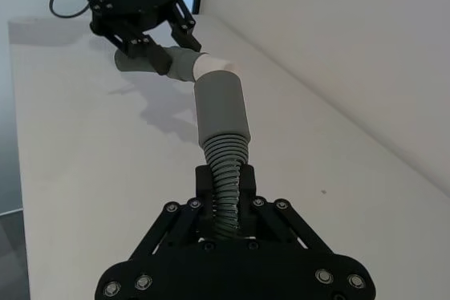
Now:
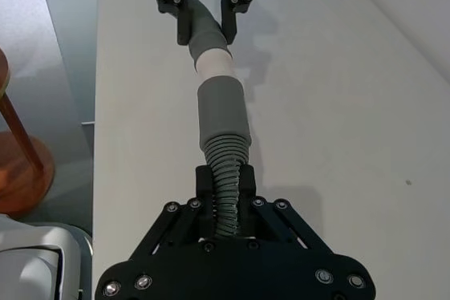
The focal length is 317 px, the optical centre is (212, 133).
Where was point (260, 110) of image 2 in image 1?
[188, 151]
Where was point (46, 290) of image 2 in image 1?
out of view
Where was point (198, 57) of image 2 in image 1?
moved
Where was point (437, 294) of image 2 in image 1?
hidden
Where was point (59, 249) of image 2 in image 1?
out of view
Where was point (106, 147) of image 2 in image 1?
[41, 208]
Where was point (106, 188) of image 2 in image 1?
[47, 246]
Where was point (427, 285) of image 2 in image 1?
hidden
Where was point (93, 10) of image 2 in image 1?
[5, 93]
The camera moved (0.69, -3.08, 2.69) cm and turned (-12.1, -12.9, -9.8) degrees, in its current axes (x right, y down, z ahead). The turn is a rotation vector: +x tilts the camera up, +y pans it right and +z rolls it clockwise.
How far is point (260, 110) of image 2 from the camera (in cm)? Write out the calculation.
In image 1: (188, 151)
Lens distortion: small
Corrected for the turn = (188, 151) rotated by (12.1, 12.9, 9.8) degrees = (263, 85)
Shift in y = 85 − 110 = -25 px
Pixels from centre = 85 − 133 = -48 px
Depth = (focal length × move down − pixels from centre × move ahead) ÷ shift = (317 × (-3.08) − (-48) × 2.69) ÷ (-25) = (-976.36 − (-129.12)) ÷ (-25) = -847.24 ÷ (-25) = 33.9 cm
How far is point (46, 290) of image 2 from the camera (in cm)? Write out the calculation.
In image 1: out of view, so can't triangulate
Depth ≈ 51.4 cm
